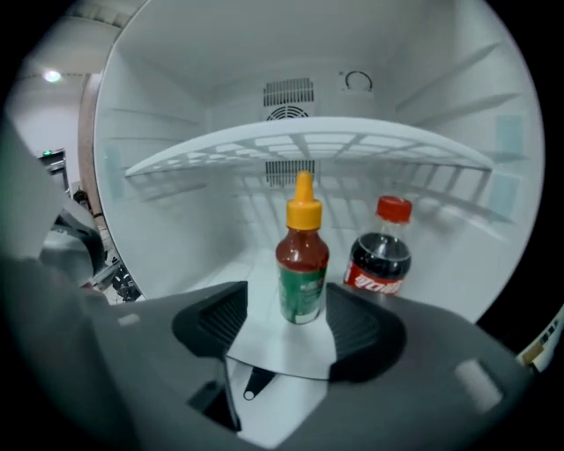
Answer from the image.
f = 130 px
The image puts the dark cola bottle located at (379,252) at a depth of 99 mm.
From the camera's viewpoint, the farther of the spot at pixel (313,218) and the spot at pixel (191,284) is the spot at pixel (191,284).
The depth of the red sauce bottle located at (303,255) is 112 mm.
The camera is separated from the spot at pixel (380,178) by 188 mm.
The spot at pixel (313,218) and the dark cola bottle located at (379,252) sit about 67 mm from each other.
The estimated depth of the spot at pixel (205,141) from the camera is 66 mm.
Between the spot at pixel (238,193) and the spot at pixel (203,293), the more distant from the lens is the spot at pixel (238,193).
